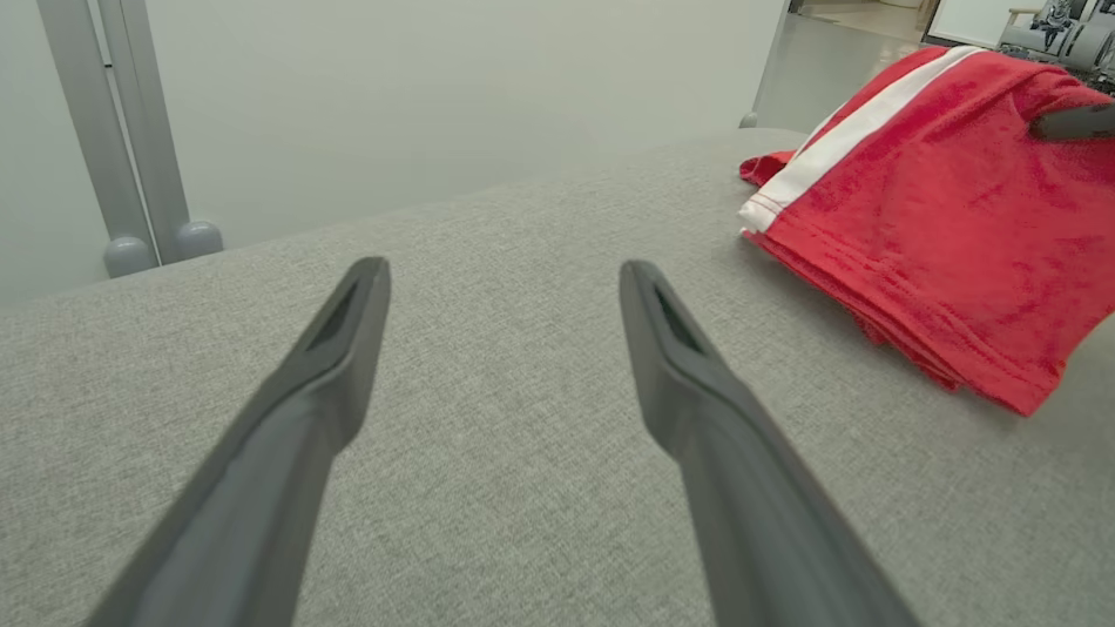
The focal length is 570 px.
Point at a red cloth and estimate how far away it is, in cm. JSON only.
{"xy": [984, 235], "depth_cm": 25.1}
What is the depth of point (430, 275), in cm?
29.9
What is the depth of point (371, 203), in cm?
69.3
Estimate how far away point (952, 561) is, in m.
0.178
